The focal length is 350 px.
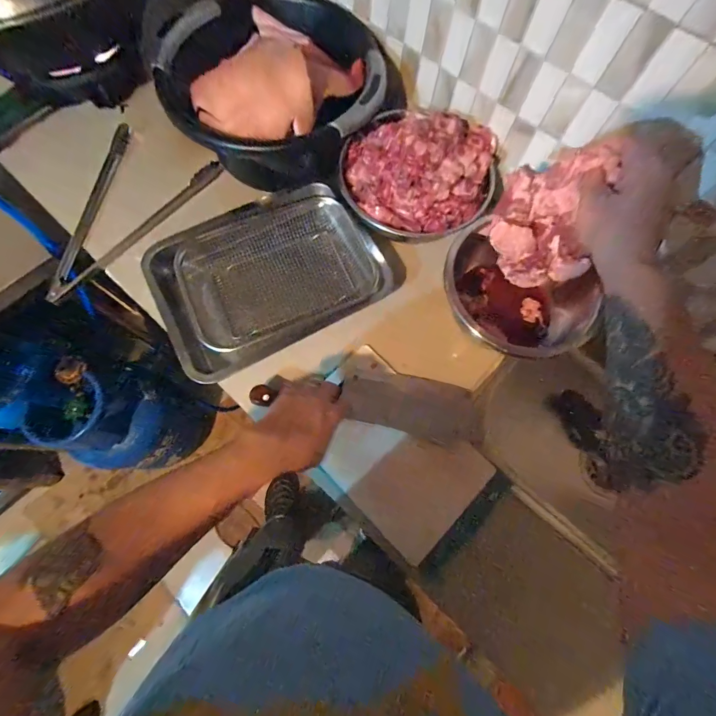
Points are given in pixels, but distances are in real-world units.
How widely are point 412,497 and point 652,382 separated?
513 mm

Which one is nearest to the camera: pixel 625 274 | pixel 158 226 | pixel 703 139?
pixel 703 139

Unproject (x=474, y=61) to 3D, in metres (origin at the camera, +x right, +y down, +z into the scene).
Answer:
(0.171, -0.435, 0.508)

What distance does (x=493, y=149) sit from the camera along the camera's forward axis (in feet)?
1.855

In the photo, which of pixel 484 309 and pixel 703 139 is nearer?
pixel 703 139

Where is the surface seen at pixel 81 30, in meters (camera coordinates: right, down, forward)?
(-0.449, -0.533, 0.563)

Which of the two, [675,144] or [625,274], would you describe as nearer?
[675,144]

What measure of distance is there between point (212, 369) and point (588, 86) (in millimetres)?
630

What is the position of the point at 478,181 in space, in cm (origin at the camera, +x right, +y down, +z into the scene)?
(18.6, -27.3, 53.6)

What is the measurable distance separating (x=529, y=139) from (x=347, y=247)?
0.327 meters

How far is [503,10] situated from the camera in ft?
1.451

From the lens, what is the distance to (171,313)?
564 millimetres

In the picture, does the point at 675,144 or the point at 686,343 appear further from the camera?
the point at 686,343

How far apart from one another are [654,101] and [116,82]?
87.5 cm

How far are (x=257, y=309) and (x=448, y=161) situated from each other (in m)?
0.388

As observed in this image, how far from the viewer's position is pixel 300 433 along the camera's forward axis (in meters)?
0.412

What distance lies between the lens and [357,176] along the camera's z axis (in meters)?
0.546

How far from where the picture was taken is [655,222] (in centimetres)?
49.1

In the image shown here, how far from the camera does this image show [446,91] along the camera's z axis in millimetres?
572

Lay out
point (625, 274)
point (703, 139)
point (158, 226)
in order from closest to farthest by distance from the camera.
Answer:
point (703, 139) → point (625, 274) → point (158, 226)

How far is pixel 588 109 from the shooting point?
0.458m

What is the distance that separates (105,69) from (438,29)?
59.4cm

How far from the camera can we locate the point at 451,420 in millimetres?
543
